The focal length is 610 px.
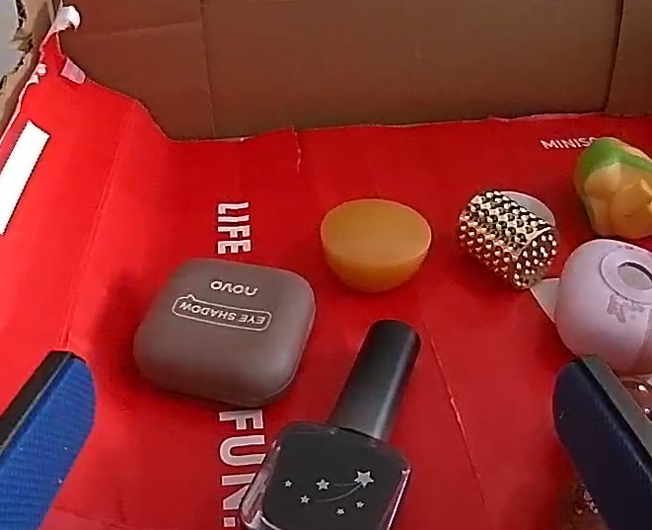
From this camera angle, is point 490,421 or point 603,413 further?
point 490,421

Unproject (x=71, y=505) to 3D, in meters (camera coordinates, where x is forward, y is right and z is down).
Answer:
(0.137, -0.064, 0.063)

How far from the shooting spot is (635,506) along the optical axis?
78mm

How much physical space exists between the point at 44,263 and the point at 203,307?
56 millimetres

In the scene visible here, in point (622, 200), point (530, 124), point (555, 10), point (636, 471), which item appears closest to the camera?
point (636, 471)

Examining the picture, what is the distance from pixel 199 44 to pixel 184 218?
0.082 meters

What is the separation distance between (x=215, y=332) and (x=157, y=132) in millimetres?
138

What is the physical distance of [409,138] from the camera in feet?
0.936

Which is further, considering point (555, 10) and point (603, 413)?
point (555, 10)

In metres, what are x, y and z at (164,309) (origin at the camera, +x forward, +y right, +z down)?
(0.176, -0.048, 0.014)

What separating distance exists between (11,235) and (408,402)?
0.135 meters

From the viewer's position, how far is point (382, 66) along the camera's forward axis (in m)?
0.276

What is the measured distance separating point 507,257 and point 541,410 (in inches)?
2.16

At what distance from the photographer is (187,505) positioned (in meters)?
0.148

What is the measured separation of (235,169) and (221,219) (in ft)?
0.125

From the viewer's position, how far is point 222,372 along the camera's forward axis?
0.164 metres

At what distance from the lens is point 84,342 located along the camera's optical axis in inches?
6.72

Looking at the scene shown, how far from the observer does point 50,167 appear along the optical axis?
0.209m

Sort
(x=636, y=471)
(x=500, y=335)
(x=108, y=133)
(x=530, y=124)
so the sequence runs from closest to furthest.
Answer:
(x=636, y=471) < (x=500, y=335) < (x=108, y=133) < (x=530, y=124)

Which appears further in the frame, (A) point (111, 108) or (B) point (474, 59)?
(B) point (474, 59)

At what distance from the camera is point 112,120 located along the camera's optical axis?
0.248 metres

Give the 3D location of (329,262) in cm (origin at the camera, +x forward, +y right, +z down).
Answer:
(20.1, 0.1, -0.1)

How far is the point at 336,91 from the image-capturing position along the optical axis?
0.923ft
